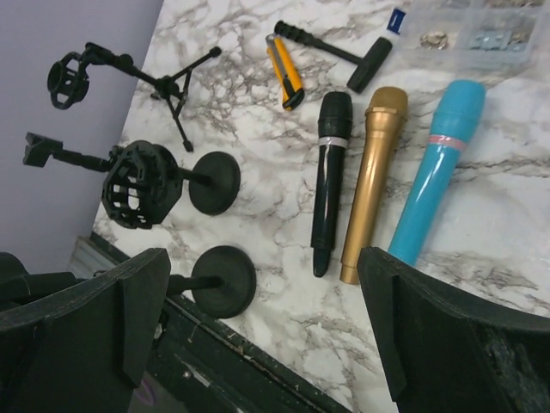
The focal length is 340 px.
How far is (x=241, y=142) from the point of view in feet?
1.839

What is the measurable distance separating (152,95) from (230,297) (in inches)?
18.21

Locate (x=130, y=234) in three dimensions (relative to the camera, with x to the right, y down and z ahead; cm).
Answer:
(-30.7, 5.4, 70.1)

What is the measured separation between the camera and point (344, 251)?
40.4cm

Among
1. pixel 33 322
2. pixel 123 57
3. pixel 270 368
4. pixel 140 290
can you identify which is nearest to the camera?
pixel 33 322

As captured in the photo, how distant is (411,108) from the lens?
1.341ft

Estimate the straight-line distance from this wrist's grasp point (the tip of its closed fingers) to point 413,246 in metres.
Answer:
0.257

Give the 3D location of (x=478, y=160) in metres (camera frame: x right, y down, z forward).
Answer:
(0.216, -0.051, 0.359)

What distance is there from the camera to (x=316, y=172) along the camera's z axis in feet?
1.543

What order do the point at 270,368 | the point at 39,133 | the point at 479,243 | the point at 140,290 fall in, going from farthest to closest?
the point at 39,133 > the point at 270,368 > the point at 479,243 > the point at 140,290

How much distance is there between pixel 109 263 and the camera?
72.9 cm

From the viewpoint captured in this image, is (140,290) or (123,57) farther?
(123,57)

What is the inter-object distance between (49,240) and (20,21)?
450 mm

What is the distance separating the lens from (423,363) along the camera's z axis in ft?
0.276

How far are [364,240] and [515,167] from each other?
0.169 meters

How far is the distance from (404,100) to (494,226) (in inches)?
6.52

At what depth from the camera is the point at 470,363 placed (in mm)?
63

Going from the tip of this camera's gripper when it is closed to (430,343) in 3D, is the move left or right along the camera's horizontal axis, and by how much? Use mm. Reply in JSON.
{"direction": "right", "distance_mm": 43}

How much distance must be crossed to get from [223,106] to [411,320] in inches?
22.35

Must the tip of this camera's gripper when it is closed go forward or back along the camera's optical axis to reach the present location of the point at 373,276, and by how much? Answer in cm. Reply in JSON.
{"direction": "back", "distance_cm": 2.3}

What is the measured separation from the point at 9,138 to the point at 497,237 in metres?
0.839

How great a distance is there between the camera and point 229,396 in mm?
492

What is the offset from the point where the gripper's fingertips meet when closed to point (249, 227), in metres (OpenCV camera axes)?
(-0.037, 0.010, 0.373)

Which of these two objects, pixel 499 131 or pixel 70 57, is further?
pixel 70 57

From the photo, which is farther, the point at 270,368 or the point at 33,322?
the point at 270,368

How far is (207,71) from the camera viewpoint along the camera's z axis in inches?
25.20

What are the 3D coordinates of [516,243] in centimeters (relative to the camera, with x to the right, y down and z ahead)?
(23.6, 3.5, 32.9)
